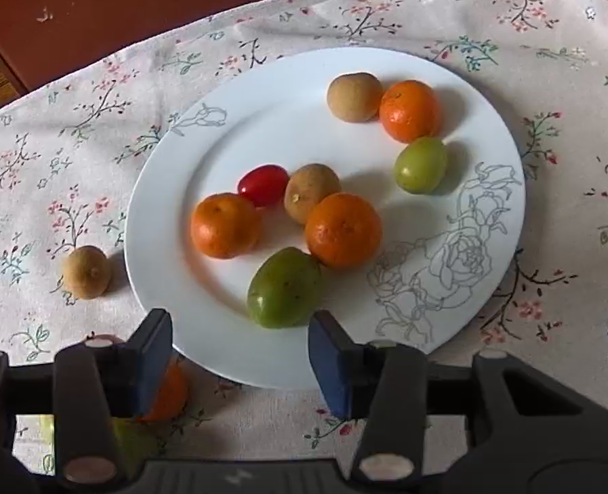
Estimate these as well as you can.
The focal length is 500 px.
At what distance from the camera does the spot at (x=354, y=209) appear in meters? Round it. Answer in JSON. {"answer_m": 0.21}
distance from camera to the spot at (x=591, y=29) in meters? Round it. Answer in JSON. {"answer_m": 0.27}
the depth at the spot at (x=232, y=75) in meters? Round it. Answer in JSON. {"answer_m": 0.32}
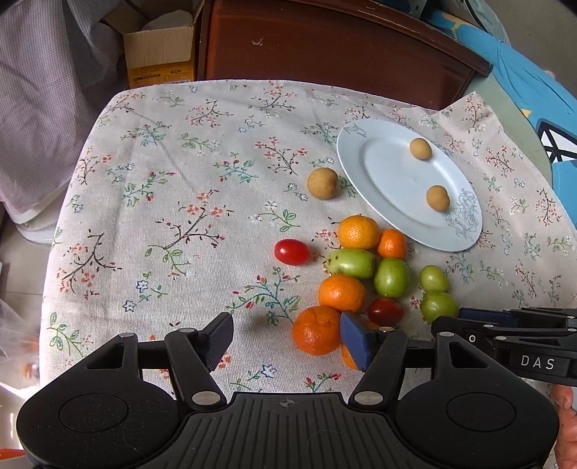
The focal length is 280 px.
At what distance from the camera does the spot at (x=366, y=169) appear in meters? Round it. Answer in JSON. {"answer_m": 0.29}
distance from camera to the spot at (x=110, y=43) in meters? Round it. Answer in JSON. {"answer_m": 0.31}
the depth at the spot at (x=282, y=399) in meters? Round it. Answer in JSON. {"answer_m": 0.06}
